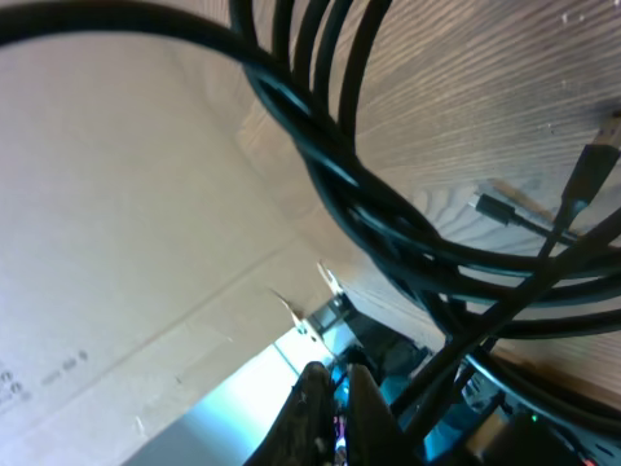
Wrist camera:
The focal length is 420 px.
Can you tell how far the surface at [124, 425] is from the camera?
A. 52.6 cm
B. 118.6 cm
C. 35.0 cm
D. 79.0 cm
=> D
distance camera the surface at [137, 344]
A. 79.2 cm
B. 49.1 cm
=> A
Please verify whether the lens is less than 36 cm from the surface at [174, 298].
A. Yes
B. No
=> B
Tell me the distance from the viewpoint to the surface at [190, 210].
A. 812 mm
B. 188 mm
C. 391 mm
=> A
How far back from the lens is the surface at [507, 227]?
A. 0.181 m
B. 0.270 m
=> B
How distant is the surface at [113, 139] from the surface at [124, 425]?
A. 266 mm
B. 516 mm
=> B
